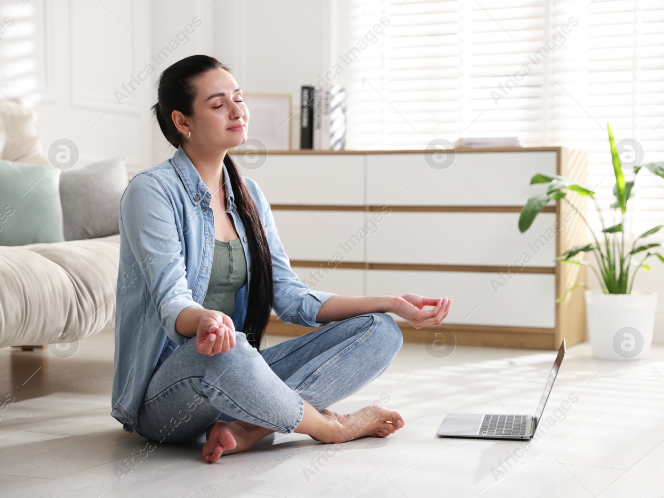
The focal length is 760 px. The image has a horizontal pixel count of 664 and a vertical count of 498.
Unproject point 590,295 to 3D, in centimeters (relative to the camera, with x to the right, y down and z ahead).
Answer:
(99, 18, 288)

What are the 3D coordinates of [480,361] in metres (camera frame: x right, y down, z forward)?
(0.54, 0.41, 2.76)

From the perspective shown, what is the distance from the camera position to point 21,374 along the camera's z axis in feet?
8.29

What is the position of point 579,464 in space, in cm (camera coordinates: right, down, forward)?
(49, 42, 149)

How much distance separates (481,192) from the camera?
3.07 meters

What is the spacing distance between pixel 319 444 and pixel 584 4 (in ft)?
8.35

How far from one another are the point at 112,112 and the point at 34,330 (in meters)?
1.94

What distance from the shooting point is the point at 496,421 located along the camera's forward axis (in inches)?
72.0

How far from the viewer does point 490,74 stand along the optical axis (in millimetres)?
3522

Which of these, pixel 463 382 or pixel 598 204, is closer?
pixel 463 382

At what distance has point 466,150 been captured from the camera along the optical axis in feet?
10.1

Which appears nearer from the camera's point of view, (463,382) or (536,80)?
(463,382)

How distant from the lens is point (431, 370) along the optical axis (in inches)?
101

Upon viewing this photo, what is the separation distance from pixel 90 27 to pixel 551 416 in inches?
106

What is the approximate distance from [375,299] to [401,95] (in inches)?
86.5

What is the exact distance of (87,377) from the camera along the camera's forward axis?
2.47 m

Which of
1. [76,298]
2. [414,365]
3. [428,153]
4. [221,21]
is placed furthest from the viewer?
[221,21]

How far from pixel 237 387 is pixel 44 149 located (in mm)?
2222

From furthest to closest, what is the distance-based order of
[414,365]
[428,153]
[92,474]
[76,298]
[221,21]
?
[221,21] > [428,153] > [414,365] > [76,298] > [92,474]

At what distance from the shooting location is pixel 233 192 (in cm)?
173

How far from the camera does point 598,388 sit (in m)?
2.28

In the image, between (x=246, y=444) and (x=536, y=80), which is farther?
(x=536, y=80)

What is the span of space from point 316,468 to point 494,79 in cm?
251
